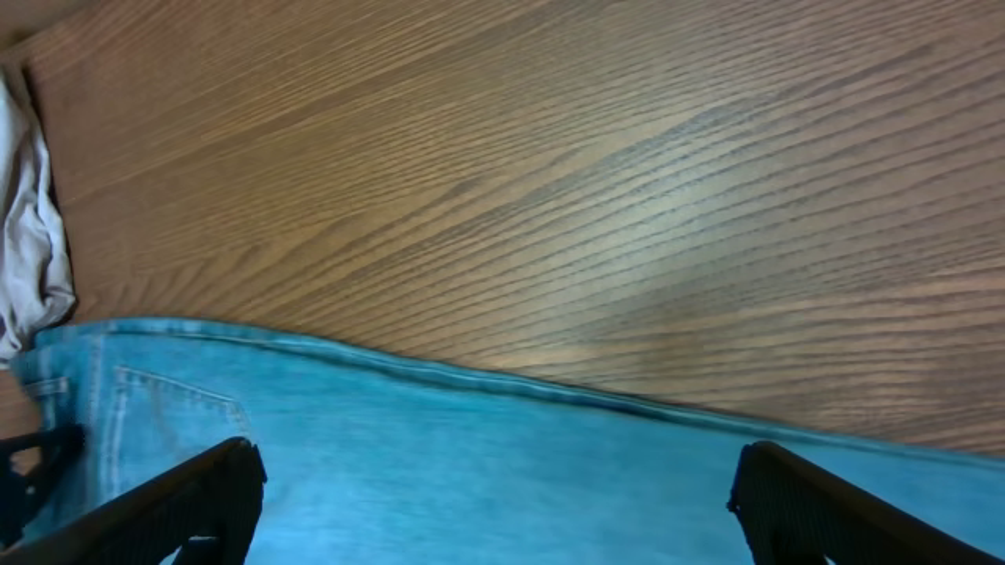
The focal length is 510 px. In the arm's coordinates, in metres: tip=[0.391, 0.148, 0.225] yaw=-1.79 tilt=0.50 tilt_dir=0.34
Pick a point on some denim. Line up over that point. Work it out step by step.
Denim: pixel (442, 463)
Going straight down, the gripper lands at: (603, 332)
Offset right in the picture ≈ -0.108 m
Offset up in the picture ≈ -0.095 m
Picture right, in the arm's axes = (cos(yaw), sin(yaw)) = (cos(-1.79), sin(-1.79)) = (-0.217, -0.976)
Picture up, in the arm's axes = (-sin(yaw), cos(yaw)) = (0.976, -0.217)
Move = offset right * picture right + offset up * picture up = -0.108 * (-0.217, -0.976) + (-0.095) * (0.976, -0.217) = (-0.069, 0.126) m
Target = tip + move = (0.391, 0.148) + (-0.069, 0.126) = (0.322, 0.274) m
Length of the move = sqrt((-0.069)^2 + 0.126^2) = 0.144 m
Lined up already (within 0.02 m)? 0.144 >= 0.02, so no
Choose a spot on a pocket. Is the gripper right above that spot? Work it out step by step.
Pocket: pixel (176, 418)
Going straight down, the gripper lands at: (603, 332)
Offset right in the picture ≈ -0.328 m
Offset up in the picture ≈ -0.078 m
Picture right, in the arm's axes = (cos(yaw), sin(yaw)) = (cos(-1.79), sin(-1.79)) = (-0.217, -0.976)
Picture up, in the arm's axes = (-sin(yaw), cos(yaw)) = (0.976, -0.217)
Move = offset right * picture right + offset up * picture up = -0.328 * (-0.217, -0.976) + (-0.078) * (0.976, -0.217) = (-0.005, 0.337) m
Target = tip + move = (0.391, 0.148) + (-0.005, 0.337) = (0.386, 0.485) m
Length of the move = sqrt((-0.005)^2 + 0.337^2) = 0.337 m
Lined up (within 0.02 m)? 0.337 >= 0.02, so no
